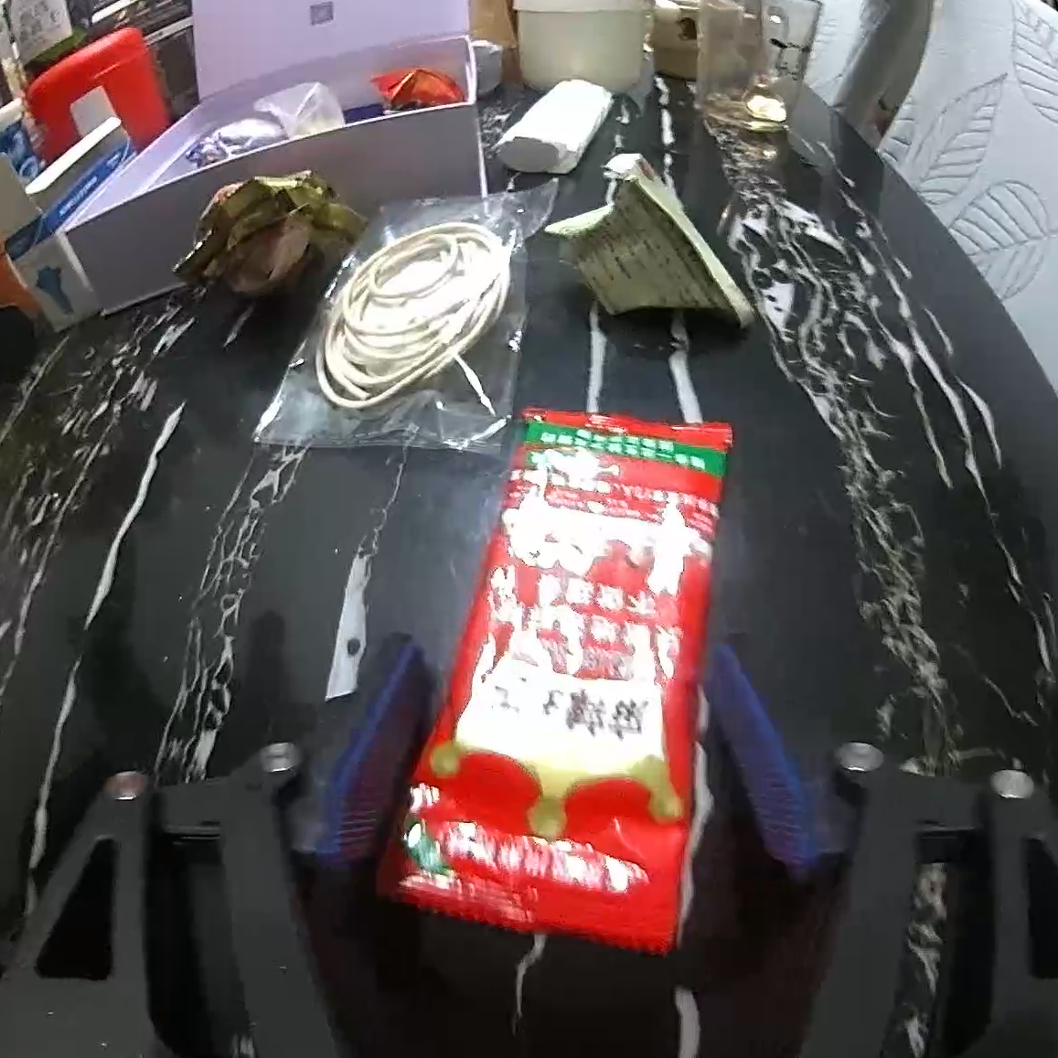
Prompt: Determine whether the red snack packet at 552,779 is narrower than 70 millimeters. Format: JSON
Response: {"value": true}

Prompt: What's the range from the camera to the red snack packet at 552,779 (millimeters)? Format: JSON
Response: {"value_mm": 94}

